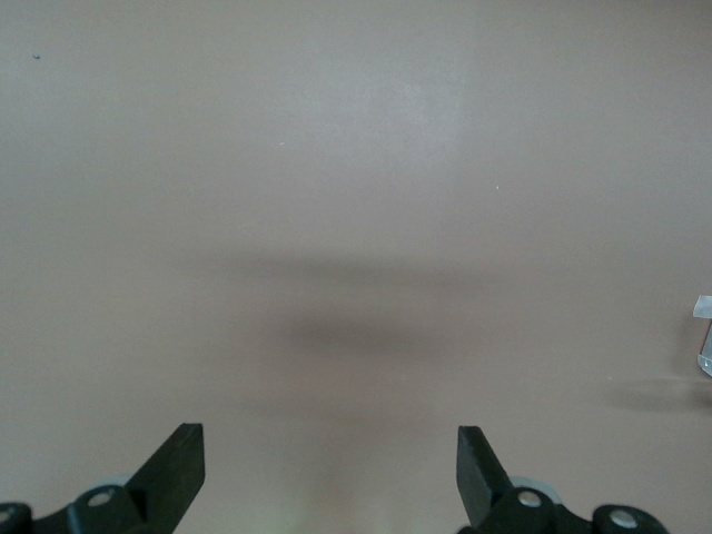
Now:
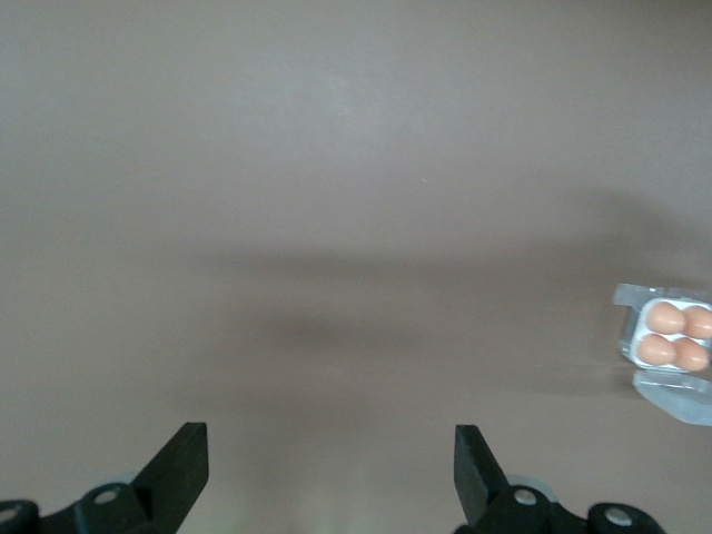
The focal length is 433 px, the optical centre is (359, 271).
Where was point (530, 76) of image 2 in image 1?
[612, 80]
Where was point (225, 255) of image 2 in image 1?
[297, 258]
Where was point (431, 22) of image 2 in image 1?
[510, 28]
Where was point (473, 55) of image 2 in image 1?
[553, 60]
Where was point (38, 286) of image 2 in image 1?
[120, 285]
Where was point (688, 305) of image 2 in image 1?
out of view
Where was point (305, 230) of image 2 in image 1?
[377, 236]
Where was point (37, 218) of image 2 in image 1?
[122, 221]
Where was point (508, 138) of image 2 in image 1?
[587, 144]
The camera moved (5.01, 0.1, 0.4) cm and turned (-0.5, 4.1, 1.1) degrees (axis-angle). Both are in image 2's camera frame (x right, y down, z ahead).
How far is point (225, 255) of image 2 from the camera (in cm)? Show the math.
Same point in image 1: (297, 258)
Lens distortion: small
Corrected for the turn = (297, 258) rotated by (0.5, -4.1, -1.1) degrees = (265, 256)
Parallax in x = 265 - 225 = 40 px
Pixels from centre = 265 - 359 = -94 px
Depth = (focal length * move right - pixels from centre * move ahead) / parallax = (433 * 5.01 - (-94) * 0.4) / 40 = (2169.33 - (-37.6)) / 40 = 2206.93 / 40 = 55.2 cm
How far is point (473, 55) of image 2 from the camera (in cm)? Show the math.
Same point in image 1: (553, 60)
Lens distortion: small
Corrected for the turn = (553, 60) rotated by (0.5, -4.1, -1.1) degrees = (514, 58)
Parallax in x = 514 - 473 = 41 px
Pixels from centre = 514 - 359 = 155 px
Depth = (focal length * move right - pixels from centre * move ahead) / parallax = (433 * 5.01 - 155 * 0.4) / 41 = (2169.33 - 62) / 41 = 2107.33 / 41 = 51.4 cm
